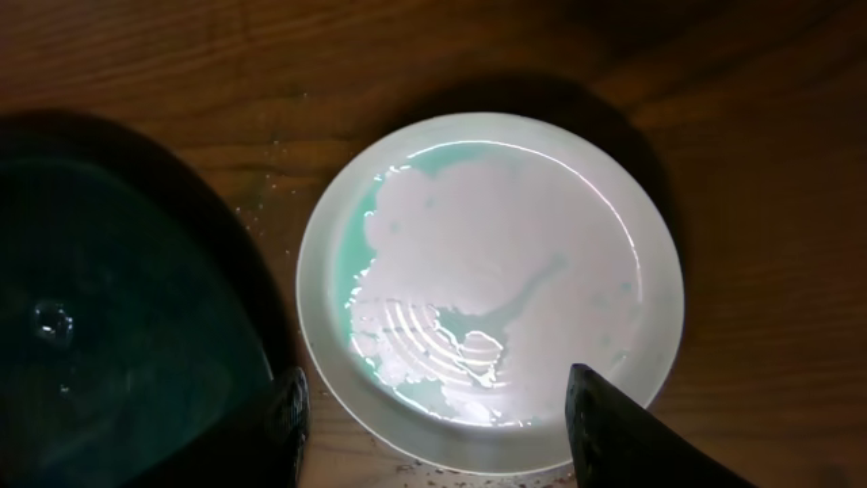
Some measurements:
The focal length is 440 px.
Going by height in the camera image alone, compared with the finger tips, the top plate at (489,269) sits higher.
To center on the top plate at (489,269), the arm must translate right.
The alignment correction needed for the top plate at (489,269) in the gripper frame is 30 millimetres to the right and 36 millimetres down.
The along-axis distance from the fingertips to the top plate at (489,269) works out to 130 millimetres.
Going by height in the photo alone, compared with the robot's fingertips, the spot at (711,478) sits lower.
